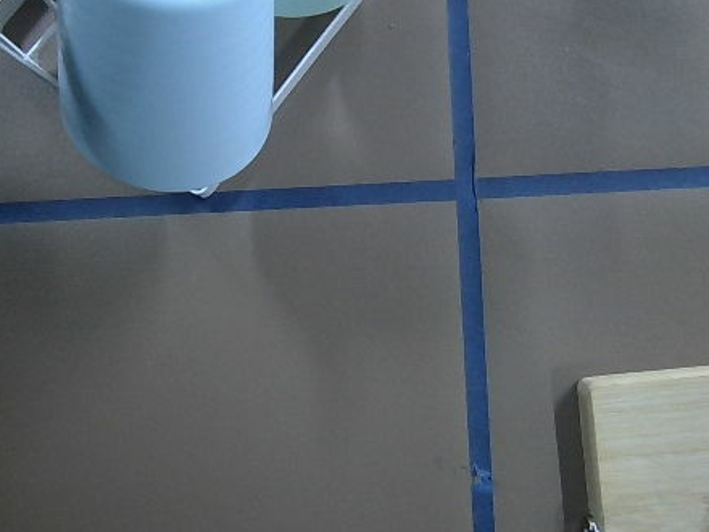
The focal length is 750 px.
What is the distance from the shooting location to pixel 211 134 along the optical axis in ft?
0.762

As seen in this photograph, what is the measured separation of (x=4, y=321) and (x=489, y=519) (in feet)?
0.786

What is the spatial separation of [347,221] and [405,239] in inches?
1.10

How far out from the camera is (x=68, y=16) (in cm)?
20.6

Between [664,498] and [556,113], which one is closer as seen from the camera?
[664,498]

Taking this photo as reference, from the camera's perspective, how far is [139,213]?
0.345 meters

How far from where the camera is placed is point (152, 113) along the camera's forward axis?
22.0 cm

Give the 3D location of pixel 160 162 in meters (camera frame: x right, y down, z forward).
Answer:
(-0.062, -0.033, 0.237)

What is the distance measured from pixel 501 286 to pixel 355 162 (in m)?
0.088

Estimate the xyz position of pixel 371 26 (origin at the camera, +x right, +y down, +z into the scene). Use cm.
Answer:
(0.8, -11.1, 35.1)

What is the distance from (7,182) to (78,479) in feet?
0.462

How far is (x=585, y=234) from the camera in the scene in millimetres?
347

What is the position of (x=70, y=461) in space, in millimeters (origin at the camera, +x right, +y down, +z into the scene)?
(-130, 89, 336)

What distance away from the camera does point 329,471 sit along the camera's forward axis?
0.339 metres

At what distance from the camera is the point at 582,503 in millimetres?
340

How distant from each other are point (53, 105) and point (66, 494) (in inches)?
7.06

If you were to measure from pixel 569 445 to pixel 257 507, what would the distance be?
0.474ft

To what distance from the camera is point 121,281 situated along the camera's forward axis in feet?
1.123

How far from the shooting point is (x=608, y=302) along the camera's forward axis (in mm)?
346
